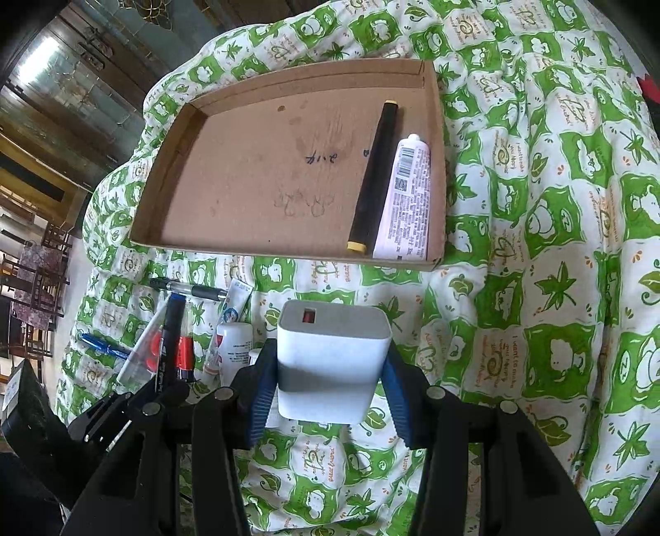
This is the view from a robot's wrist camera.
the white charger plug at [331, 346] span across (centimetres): 4
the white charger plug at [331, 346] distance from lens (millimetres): 99
